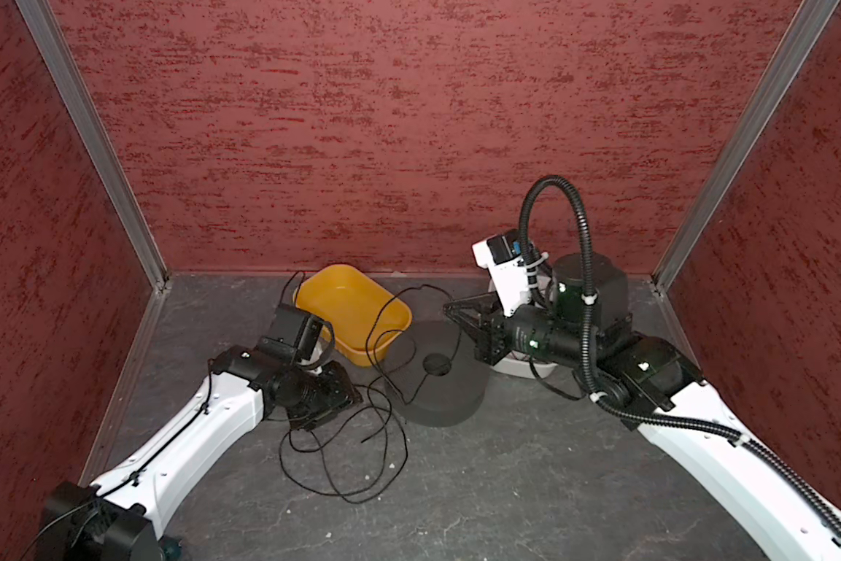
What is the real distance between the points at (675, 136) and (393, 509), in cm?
85.8
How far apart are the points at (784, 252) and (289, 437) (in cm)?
91.9
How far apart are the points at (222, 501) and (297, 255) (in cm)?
57.9
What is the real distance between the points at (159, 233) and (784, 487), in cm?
117.7
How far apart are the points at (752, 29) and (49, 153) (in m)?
1.17
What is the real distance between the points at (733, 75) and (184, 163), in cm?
100.9
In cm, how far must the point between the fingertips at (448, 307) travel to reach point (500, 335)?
10.3
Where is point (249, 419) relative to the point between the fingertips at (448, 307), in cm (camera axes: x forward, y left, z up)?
-11.9, 22.9, -12.5
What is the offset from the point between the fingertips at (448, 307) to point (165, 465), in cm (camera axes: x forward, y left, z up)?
-21.5, 28.0, -15.0
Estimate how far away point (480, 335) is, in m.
0.65
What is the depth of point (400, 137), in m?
0.98
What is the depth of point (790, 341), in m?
0.88
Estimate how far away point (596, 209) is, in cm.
112.1
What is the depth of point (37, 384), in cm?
85.5
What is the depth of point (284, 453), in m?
0.96
